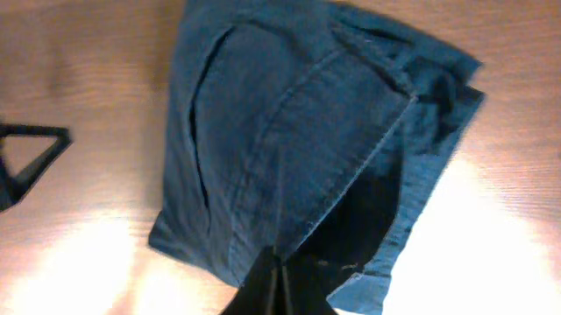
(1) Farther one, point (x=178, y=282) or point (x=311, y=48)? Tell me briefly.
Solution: Farther: point (x=178, y=282)
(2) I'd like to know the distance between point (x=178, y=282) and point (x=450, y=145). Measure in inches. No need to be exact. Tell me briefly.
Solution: Approximately 14 in.
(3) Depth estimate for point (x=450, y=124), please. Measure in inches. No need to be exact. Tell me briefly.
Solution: 11 in or so.
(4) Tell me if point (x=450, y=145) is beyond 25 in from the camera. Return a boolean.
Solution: false
